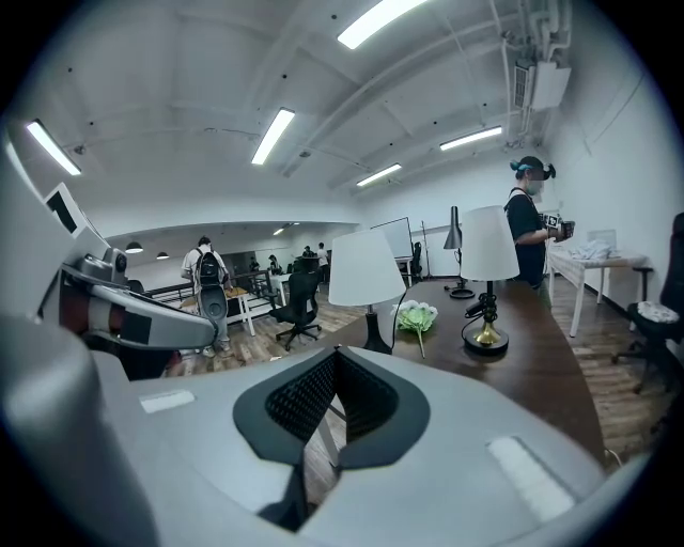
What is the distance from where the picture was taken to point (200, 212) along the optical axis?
2.466 meters

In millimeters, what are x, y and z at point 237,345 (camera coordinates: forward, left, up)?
(1946, 1475, -1073)

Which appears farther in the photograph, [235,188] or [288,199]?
[288,199]

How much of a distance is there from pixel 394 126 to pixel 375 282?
139.99 inches

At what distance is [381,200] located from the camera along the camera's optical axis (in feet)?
15.540

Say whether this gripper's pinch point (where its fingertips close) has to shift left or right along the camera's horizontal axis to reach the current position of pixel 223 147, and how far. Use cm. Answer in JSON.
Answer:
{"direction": "left", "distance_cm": 221.6}

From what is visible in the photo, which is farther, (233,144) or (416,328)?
(233,144)

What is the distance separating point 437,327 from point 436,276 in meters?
4.157

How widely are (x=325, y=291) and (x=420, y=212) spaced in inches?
139.51

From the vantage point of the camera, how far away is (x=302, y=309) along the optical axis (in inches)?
69.71

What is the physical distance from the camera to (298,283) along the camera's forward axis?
66.41 inches

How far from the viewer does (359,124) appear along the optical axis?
7.674ft

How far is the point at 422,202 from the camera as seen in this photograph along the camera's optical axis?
3853 mm

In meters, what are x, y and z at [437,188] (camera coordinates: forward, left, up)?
(3.470, -2.411, 2.055)

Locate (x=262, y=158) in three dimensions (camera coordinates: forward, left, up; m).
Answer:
(2.107, 1.252, 1.763)

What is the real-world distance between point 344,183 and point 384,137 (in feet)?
5.858

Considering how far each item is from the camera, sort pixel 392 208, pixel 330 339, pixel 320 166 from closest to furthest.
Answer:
pixel 330 339 < pixel 320 166 < pixel 392 208

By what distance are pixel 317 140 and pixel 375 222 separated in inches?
121.35

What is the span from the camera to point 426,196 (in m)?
3.718

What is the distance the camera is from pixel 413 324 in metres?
0.517

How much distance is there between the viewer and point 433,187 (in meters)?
3.545

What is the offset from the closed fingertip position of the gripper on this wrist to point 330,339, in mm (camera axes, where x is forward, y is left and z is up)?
(487, 35, -213)

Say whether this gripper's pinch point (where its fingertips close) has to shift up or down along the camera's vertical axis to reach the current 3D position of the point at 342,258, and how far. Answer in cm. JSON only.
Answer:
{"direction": "up", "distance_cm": 8.3}

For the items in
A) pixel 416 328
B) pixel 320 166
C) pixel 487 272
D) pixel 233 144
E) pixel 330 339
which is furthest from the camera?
pixel 320 166

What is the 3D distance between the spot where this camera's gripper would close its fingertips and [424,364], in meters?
0.381

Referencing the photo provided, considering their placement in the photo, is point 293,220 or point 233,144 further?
point 293,220

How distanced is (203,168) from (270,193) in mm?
1597
